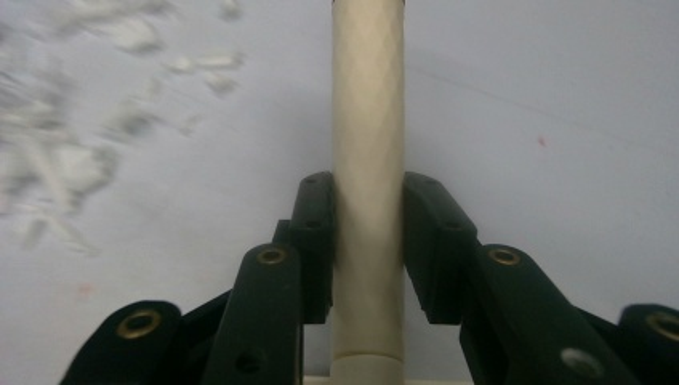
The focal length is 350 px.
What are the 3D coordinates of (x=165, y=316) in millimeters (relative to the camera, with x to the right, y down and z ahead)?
(-31, 22, 62)

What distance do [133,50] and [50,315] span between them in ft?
0.455

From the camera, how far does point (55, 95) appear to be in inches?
6.98

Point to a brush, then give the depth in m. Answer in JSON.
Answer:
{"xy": [369, 119], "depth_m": 0.094}

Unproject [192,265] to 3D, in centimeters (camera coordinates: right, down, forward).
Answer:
(-5.7, 2.8, 13.6)

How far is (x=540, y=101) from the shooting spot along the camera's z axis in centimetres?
16.7

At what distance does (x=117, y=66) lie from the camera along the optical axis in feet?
0.608

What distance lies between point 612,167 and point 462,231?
0.120 meters

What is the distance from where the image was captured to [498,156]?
0.507 ft

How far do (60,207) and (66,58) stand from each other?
0.094 meters

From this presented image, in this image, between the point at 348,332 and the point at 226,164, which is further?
the point at 226,164

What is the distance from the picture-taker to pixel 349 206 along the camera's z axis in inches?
3.71

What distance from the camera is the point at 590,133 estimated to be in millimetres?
158

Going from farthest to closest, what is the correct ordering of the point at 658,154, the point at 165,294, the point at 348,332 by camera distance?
the point at 658,154, the point at 165,294, the point at 348,332

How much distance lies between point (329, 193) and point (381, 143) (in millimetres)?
20

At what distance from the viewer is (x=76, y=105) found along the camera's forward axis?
17.4 cm

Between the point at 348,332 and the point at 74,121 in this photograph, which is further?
the point at 74,121

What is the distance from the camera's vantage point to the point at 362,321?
9.0 cm
